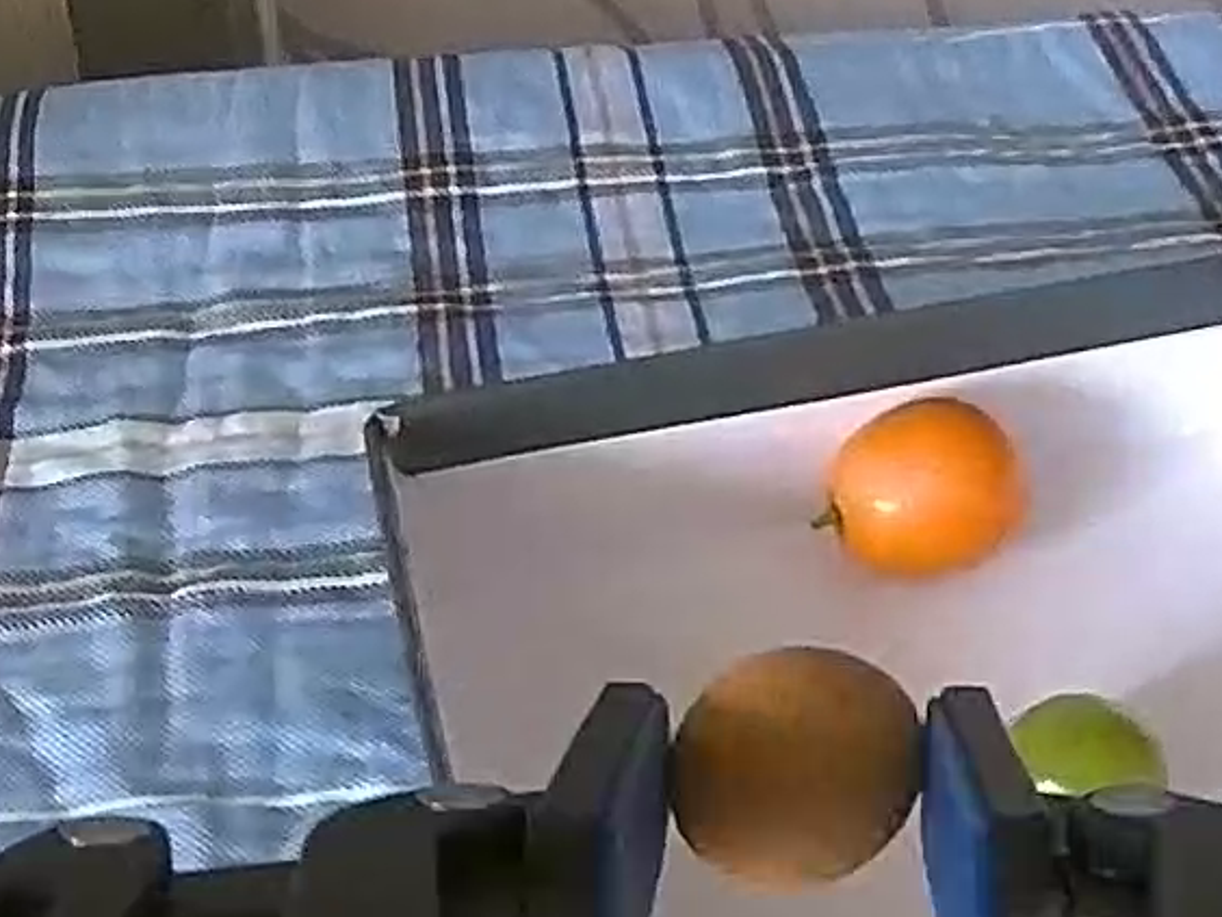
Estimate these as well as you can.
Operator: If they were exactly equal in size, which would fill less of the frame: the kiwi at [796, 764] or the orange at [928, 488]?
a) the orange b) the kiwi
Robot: a
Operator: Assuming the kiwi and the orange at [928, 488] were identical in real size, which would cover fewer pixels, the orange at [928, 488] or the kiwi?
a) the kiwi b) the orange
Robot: b
